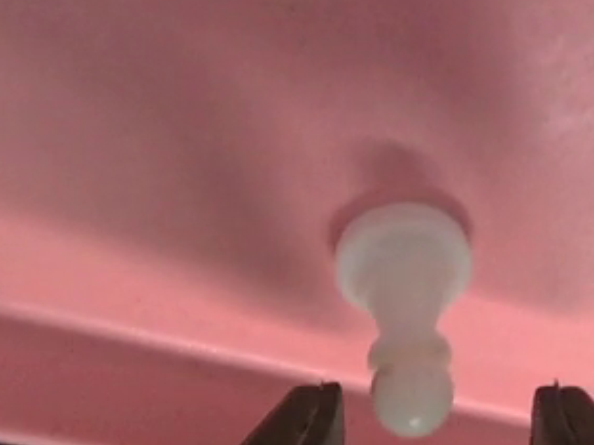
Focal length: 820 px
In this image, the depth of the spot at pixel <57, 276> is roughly 10.2 cm.
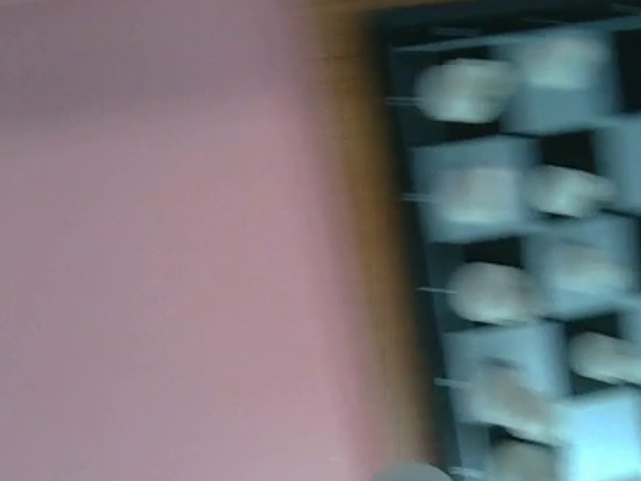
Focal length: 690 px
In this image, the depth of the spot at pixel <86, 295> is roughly 23.7 cm.
